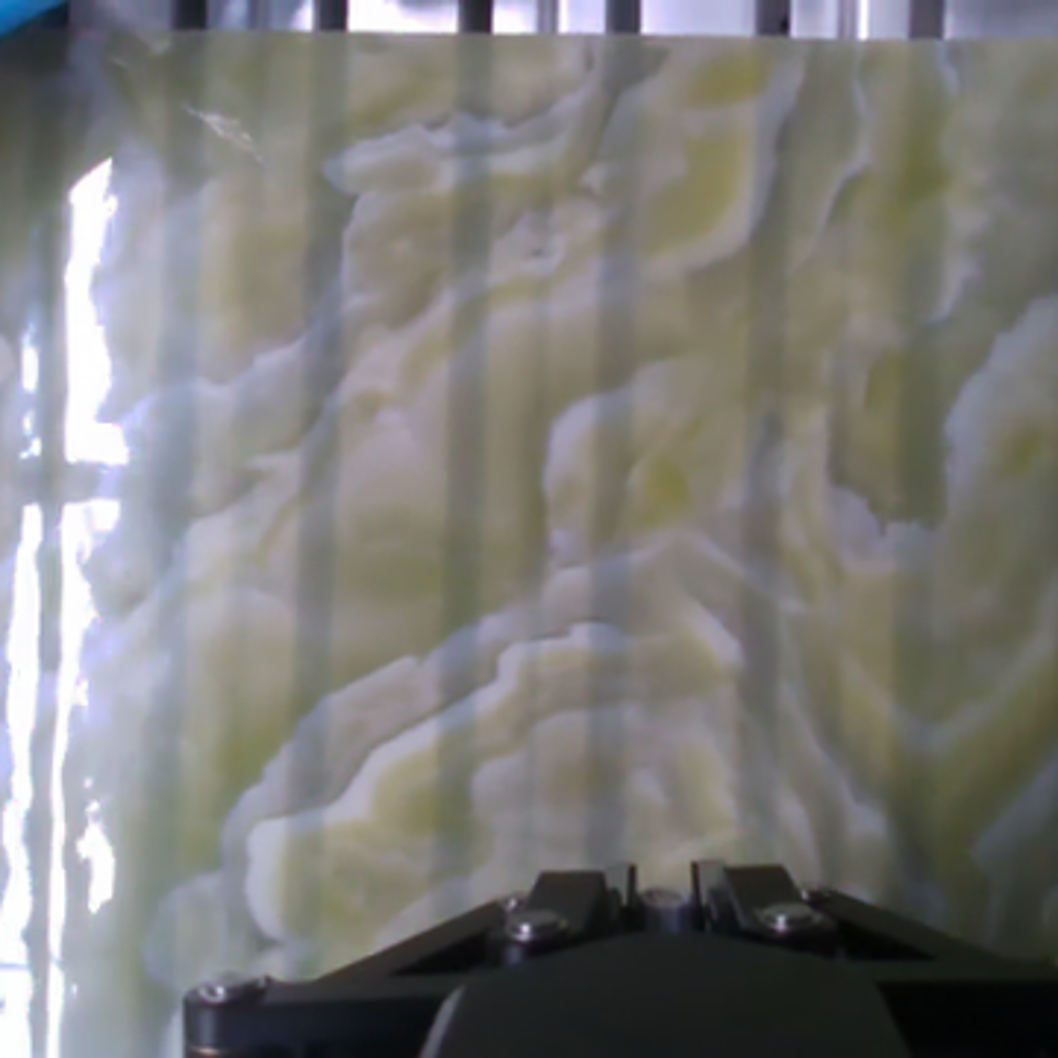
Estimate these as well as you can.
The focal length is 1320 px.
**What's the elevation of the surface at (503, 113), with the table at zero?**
0 mm

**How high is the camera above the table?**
330 mm

